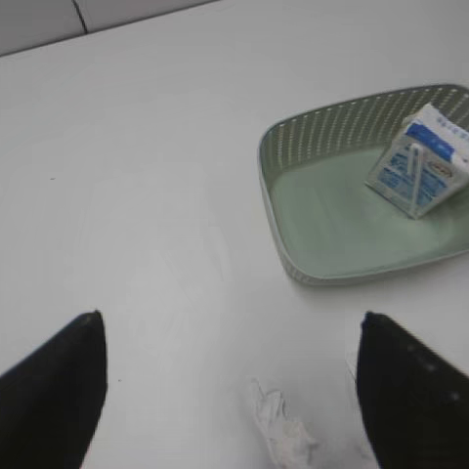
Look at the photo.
[request] What's the spacing between the jaw tips and the milk?
Options: 349 mm | 607 mm
[reply] 349 mm
